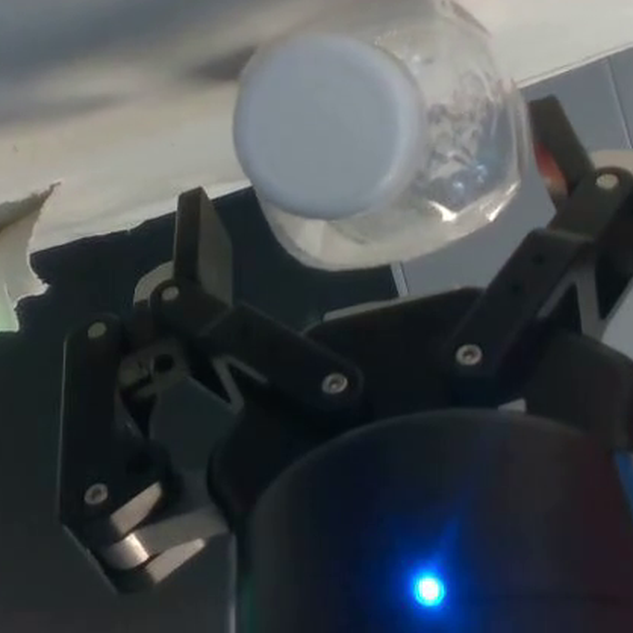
Input: Tell me if the white cap located at (x=332, y=118) is wider than 3.1 inches.
Output: no
